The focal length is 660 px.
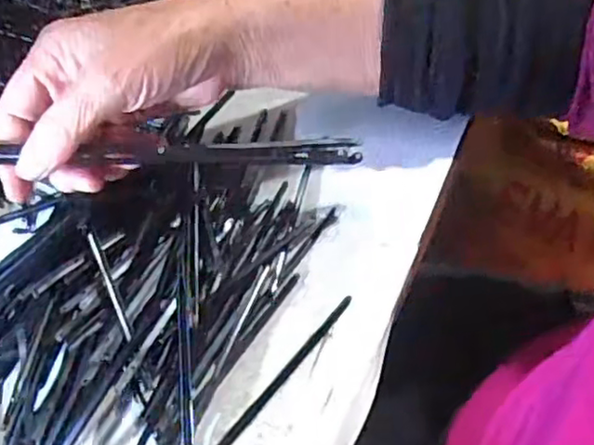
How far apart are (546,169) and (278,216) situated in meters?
0.360

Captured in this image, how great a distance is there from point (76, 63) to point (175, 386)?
15.1 centimetres

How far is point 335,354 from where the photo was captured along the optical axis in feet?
0.990

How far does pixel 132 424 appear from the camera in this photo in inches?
11.26

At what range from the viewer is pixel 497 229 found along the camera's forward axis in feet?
2.109

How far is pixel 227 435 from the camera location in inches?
11.19

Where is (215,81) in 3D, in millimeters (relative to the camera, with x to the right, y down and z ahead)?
(-40, -68, 315)

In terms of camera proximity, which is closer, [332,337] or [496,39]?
[332,337]

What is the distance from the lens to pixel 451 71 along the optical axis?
34.4 centimetres

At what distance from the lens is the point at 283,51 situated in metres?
0.314

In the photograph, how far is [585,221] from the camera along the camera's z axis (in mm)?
620

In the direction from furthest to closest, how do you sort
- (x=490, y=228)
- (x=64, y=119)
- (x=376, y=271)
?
(x=490, y=228) > (x=376, y=271) > (x=64, y=119)

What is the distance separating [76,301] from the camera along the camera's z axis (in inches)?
11.77

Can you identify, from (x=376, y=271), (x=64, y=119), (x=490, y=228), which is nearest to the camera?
(x=64, y=119)

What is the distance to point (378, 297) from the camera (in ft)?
1.034

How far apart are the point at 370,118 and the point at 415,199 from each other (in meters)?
0.056

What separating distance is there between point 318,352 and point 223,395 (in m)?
0.047

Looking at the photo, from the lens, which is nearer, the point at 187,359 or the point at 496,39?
the point at 187,359

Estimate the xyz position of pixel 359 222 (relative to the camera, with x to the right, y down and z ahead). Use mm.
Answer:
(32, 0, 339)

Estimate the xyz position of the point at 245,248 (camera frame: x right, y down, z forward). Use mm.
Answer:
(-25, 13, 323)

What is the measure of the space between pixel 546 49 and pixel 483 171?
0.917 ft

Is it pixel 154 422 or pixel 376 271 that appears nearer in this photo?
pixel 154 422

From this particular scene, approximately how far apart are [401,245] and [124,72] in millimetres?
155
